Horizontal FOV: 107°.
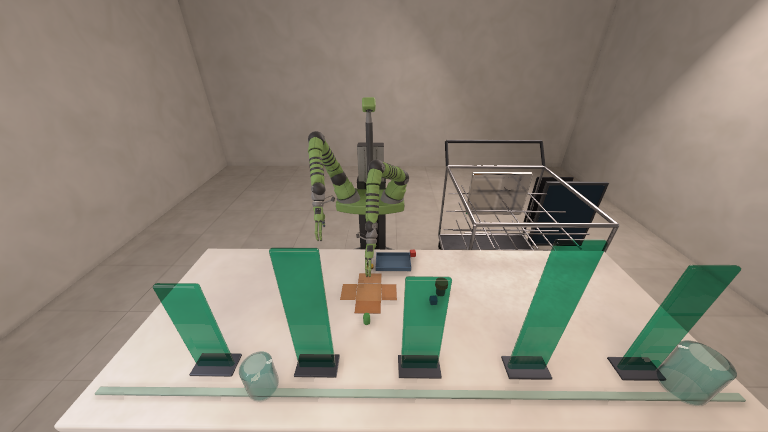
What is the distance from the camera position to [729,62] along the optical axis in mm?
2783

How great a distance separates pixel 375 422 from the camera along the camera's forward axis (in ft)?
3.48

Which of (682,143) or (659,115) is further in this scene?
(659,115)

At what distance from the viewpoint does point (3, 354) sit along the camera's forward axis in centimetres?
218.1

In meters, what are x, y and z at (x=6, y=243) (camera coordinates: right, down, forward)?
(-3.057, 0.223, 2.321)

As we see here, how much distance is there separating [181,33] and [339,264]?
188.13 inches

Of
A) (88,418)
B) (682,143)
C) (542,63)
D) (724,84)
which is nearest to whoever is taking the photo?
(88,418)

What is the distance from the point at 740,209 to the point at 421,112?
12.942ft

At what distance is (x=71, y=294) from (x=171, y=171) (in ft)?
6.44

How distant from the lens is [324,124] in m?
5.11

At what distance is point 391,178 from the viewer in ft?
6.43

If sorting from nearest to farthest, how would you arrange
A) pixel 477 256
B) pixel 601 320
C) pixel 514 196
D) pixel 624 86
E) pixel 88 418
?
1. pixel 88 418
2. pixel 601 320
3. pixel 477 256
4. pixel 514 196
5. pixel 624 86

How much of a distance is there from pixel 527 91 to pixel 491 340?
4.75m

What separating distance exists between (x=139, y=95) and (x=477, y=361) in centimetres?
466.5

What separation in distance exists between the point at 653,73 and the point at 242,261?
505.5cm

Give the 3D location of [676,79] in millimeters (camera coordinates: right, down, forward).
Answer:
(3360, -1568, 3292)

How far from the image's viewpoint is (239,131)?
5.19 meters

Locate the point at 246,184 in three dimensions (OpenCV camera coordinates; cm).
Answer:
(-229.9, -52.7, 479.2)

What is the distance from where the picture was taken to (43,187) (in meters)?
2.57

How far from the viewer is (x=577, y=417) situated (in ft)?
3.52

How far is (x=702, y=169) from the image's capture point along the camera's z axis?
3.02 metres

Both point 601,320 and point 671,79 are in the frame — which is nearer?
point 601,320

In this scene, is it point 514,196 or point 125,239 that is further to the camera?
point 125,239
